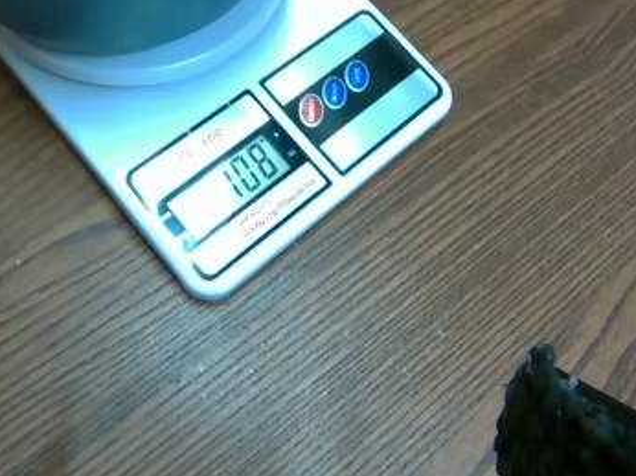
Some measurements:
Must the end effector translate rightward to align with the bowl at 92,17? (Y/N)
N.
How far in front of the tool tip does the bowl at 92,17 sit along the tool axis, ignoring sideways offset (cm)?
Roughly 13.2 cm.
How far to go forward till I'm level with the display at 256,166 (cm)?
Roughly 15.6 cm.
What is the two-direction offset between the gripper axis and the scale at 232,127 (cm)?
Right 0.1 cm; down 2.0 cm.
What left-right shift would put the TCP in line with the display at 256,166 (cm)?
Right 1.1 cm.
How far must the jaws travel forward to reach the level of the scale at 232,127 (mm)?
Roughly 167 mm.
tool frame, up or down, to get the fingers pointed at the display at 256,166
Down.
